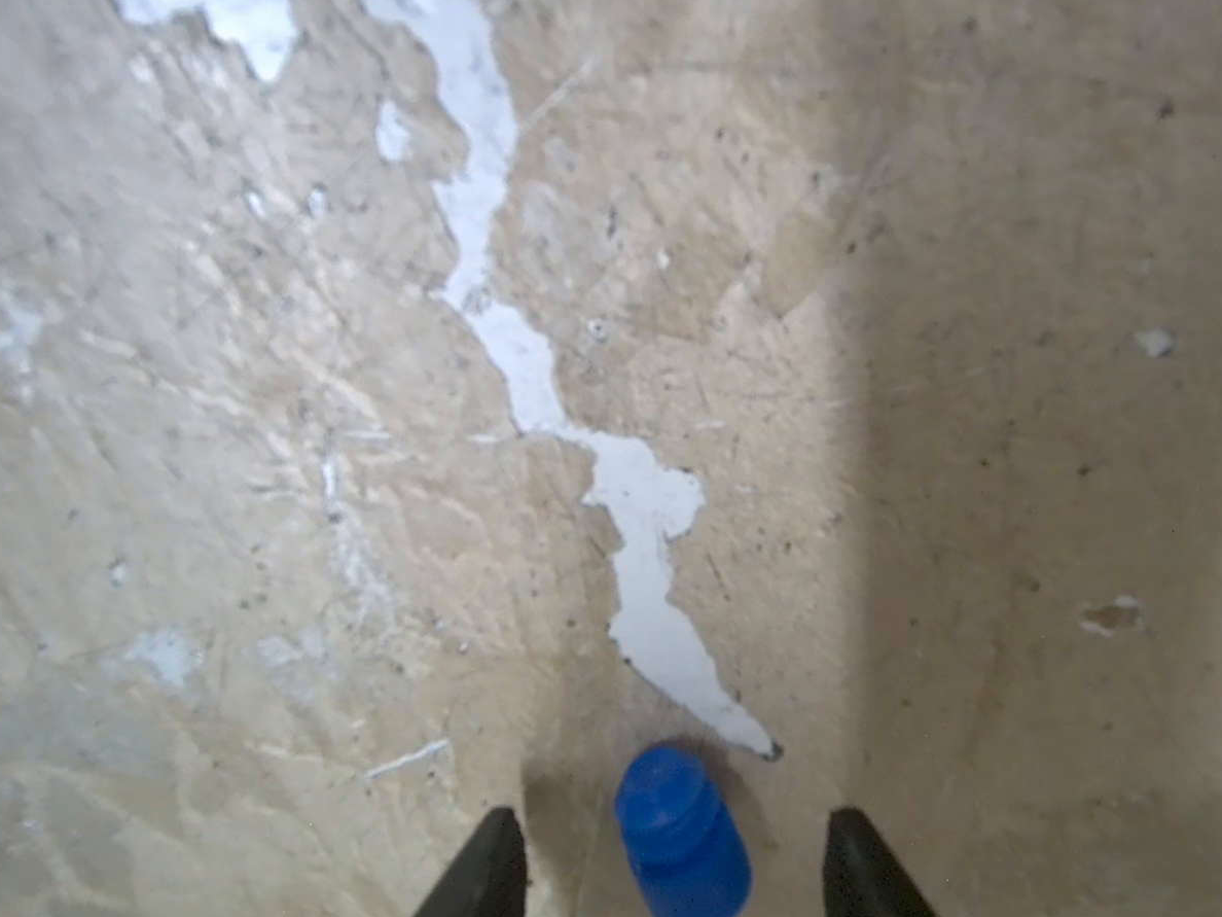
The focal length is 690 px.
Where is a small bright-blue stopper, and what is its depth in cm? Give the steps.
Pixel: (681, 846)
Edge pixels: (629, 864), (733, 819)
Size in the image = sqrt((733 - 629)**2 + (864 - 819)**2) = 113 px
True size ~ 1.5 cm
Depth = focal length * true size / size in the image = 690 * 1.5 / 113 = 9.2 cm
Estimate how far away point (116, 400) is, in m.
0.077
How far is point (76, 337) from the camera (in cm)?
7.4
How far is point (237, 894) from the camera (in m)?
0.103
